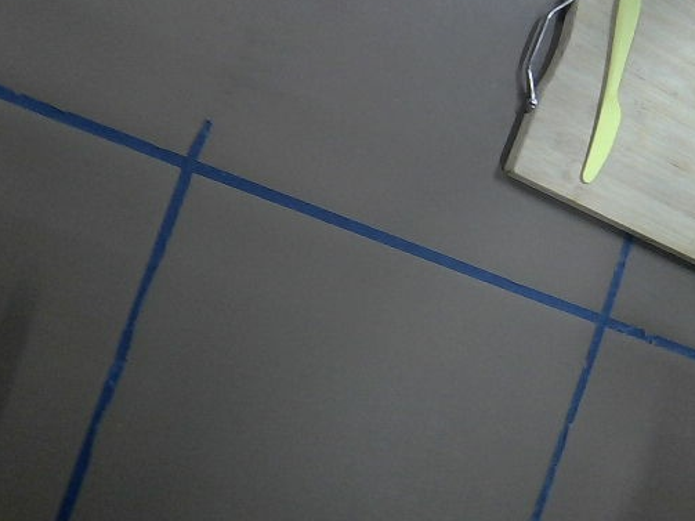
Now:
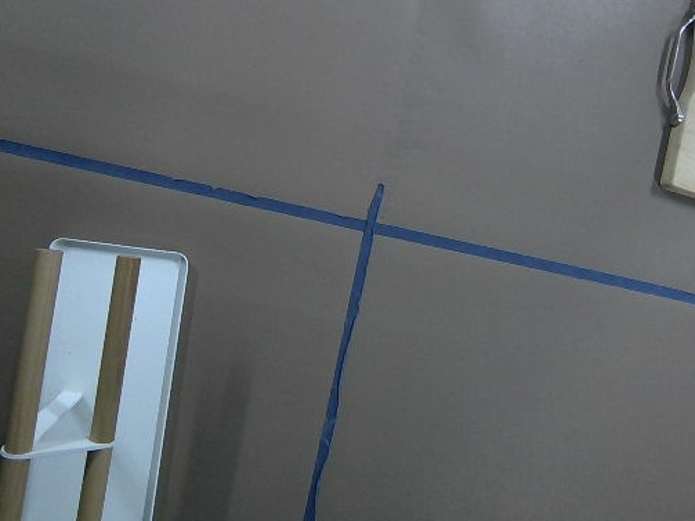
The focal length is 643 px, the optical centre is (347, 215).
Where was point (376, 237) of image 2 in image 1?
[195, 176]
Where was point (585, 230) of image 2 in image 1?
[419, 202]
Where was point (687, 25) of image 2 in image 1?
[558, 9]
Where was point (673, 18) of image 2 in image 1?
[546, 0]
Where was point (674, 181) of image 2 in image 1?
[516, 168]
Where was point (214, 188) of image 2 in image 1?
[18, 95]
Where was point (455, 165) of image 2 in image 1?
[292, 113]
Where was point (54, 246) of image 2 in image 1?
out of view
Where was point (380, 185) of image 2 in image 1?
[207, 122]
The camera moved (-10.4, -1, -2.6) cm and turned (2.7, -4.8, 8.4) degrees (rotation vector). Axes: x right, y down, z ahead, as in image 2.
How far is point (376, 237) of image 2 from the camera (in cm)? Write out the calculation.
Same point in image 1: (195, 176)
Lens distortion: small
Corrected for the turn = (195, 176) rotated by (-2.7, 4.8, -8.4) degrees = (249, 225)
Parallax in x = 249 - 376 = -127 px
Pixels from centre = 249 - 347 = -98 px
Depth = (focal length · move right - pixels from centre · move ahead) / parallax = (643 · (-10.4) - (-98) · (-2.6)) / (-127) = (-6687.2 - 254.8) / (-127) = -6942 / (-127) = 54.7 cm
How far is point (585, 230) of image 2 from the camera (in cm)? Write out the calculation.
Same point in image 1: (419, 202)
Lens distortion: small
Corrected for the turn = (419, 202) rotated by (-2.7, 4.8, -8.4) degrees = (473, 218)
Parallax in x = 473 - 585 = -112 px
Pixels from centre = 473 - 347 = 126 px
Depth = (focal length · move right - pixels from centre · move ahead) / parallax = (643 · (-10.4) - 126 · (-2.6)) / (-112) = (-6687.2 - (-327.6)) / (-112) = -6359.6 / (-112) = 56.8 cm
